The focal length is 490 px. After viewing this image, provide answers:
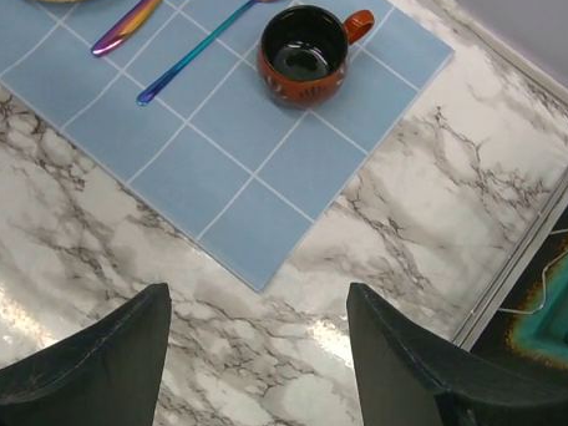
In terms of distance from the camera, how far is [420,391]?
0.239ft

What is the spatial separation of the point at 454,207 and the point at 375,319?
37.5 cm

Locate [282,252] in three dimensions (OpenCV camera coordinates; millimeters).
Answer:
(-2, 36, 442)

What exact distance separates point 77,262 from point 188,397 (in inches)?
6.19

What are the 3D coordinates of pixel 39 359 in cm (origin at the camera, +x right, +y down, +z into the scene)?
(-4.5, 2.7, 8.8)

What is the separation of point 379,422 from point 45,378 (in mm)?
67

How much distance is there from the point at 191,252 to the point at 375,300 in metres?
0.336

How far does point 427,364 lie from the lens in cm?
8.4

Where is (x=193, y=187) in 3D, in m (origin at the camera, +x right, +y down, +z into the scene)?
(-0.083, -0.023, 0.451)

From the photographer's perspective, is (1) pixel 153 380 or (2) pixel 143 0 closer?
(1) pixel 153 380

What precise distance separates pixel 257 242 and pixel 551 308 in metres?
0.245

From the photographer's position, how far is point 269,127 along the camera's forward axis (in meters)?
0.466

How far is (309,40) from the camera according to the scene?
1.493ft

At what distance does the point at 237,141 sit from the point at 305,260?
129mm

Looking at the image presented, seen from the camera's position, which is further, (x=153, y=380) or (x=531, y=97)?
(x=531, y=97)

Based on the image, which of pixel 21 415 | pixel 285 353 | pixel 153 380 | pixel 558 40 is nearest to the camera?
pixel 21 415

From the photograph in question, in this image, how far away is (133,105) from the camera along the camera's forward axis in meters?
0.466

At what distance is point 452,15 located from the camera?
1.643 ft

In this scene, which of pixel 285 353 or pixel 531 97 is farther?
pixel 531 97

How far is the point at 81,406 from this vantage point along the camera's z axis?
3.20 inches

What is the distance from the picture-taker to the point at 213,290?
43.6 centimetres

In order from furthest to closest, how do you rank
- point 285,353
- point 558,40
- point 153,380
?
point 558,40 > point 285,353 > point 153,380

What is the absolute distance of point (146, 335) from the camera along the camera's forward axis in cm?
12.0
